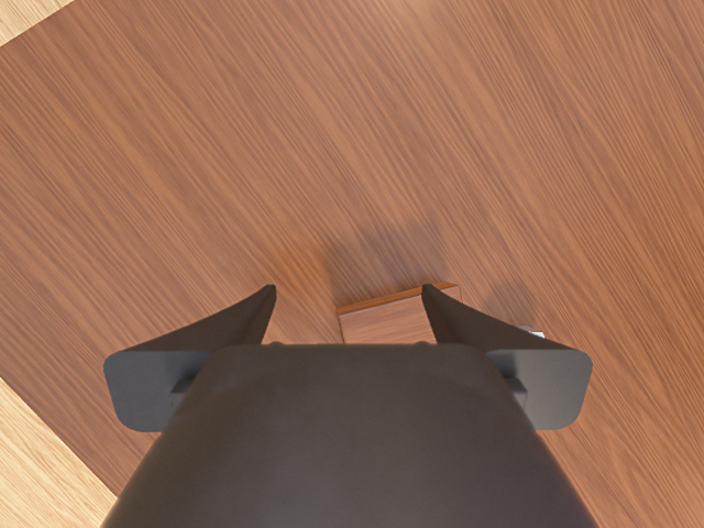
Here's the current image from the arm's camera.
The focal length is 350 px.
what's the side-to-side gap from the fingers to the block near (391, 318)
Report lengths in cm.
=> Approximately 3 centimeters right.
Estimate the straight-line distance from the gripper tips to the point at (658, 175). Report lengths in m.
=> roughly 0.30 meters
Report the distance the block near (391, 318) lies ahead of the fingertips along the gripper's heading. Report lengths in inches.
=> 3 inches along the approach axis.
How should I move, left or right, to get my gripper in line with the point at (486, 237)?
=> right
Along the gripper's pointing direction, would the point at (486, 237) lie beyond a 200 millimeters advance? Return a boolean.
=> false
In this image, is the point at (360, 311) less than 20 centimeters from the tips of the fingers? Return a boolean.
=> true
